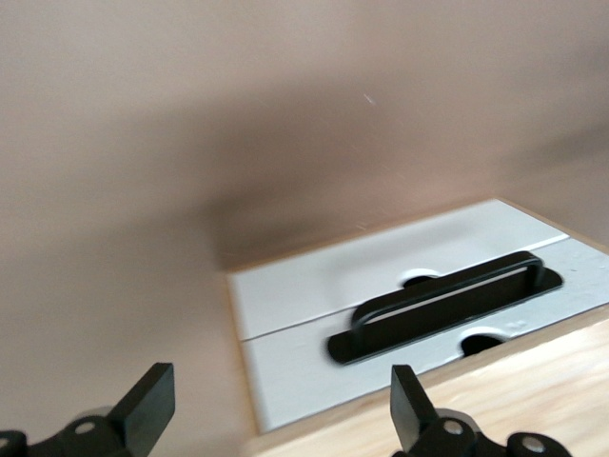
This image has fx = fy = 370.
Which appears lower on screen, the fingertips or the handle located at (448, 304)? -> the fingertips
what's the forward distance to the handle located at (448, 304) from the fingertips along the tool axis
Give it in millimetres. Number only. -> 117
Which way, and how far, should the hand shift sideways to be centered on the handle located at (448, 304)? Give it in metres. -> right by 0.118
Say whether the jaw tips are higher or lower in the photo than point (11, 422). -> higher
